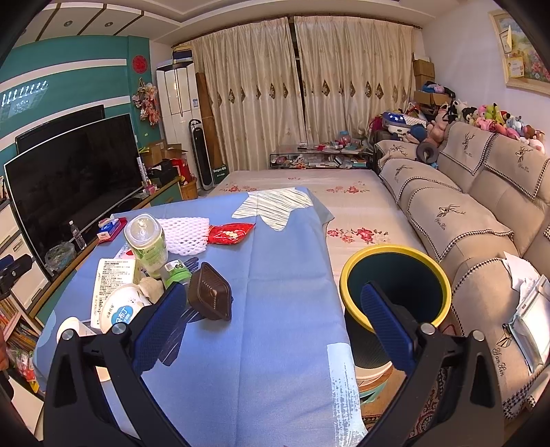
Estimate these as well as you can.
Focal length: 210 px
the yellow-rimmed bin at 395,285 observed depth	44 cm
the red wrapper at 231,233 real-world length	9 cm
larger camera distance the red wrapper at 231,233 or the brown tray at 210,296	The red wrapper
